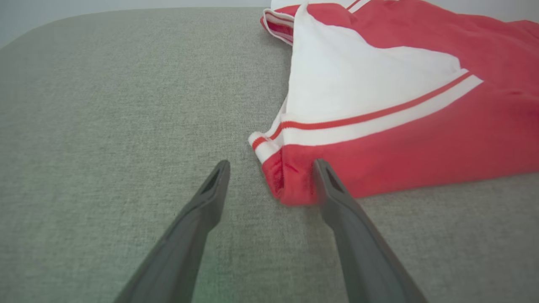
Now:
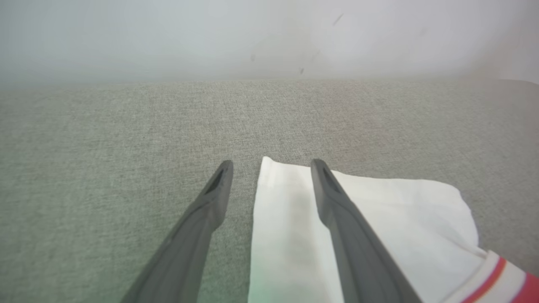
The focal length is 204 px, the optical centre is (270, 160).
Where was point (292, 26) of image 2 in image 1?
out of view
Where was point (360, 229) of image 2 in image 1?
on the gripper
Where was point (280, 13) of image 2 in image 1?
out of view
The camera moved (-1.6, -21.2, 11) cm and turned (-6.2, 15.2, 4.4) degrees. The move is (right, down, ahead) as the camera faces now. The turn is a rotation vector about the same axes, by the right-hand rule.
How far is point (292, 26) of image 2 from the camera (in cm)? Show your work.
Match in image 1: out of view, so can't triangulate
Depth ≈ 28.4 cm
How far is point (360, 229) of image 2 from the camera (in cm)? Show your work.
Match in image 1: it moves with the camera, so can't triangulate
Depth ≈ 6.7 cm
